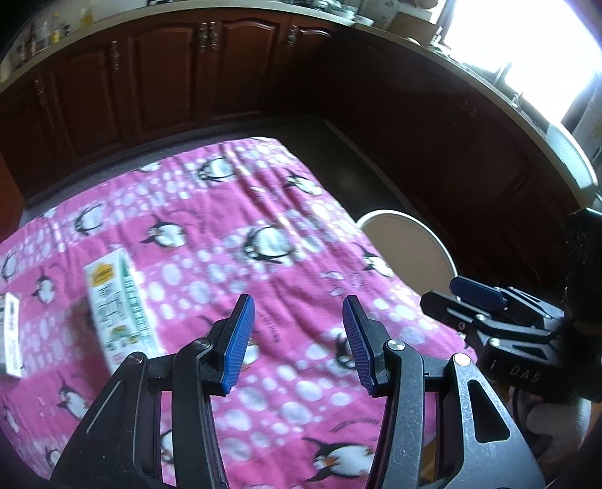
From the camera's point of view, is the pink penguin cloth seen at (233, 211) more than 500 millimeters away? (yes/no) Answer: No
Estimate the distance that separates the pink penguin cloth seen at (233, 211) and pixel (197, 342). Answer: ~204 millimeters
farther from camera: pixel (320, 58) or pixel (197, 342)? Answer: Pixel (320, 58)
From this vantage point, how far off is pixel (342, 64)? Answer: ~1057 millimeters
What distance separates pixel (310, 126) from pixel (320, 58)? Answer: ~485 millimeters
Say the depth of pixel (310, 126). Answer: ~1398 millimeters
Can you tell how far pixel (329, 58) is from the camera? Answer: ~1029 millimeters
